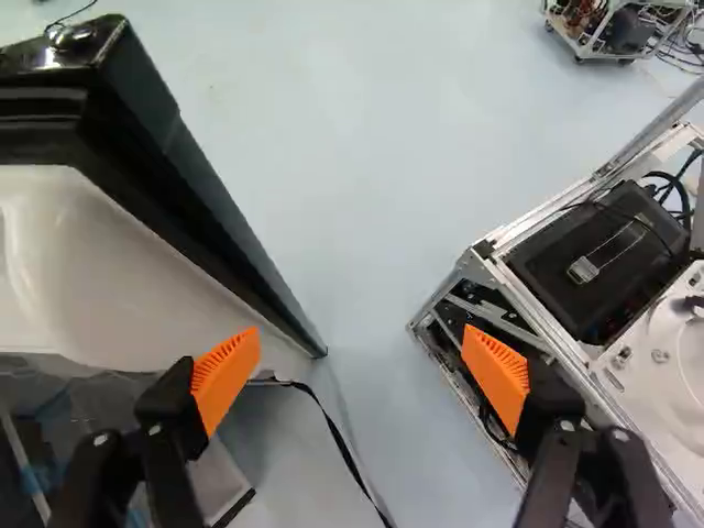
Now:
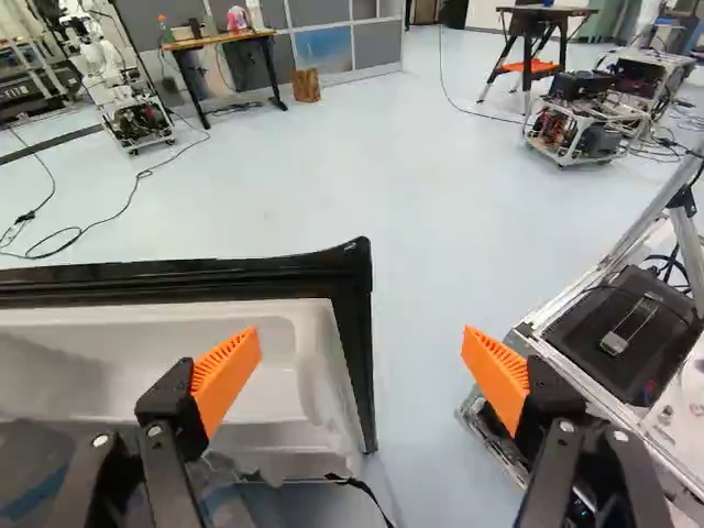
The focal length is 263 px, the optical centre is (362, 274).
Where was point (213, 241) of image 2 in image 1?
hidden
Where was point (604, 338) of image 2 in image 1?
[574, 264]
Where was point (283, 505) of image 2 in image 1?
hidden
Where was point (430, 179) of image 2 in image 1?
[422, 58]
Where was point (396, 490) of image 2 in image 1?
[341, 390]
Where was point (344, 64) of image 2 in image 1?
out of view
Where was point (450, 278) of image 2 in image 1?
[425, 188]
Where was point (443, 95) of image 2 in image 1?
out of view
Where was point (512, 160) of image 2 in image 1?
[525, 43]
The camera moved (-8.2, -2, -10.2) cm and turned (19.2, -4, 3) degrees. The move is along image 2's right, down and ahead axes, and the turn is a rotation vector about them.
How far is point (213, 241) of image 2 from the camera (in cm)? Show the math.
Match in image 1: hidden, so can't triangulate
Depth: about 149.3 cm
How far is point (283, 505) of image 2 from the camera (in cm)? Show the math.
Match in image 1: hidden, so can't triangulate
Depth: about 69.3 cm
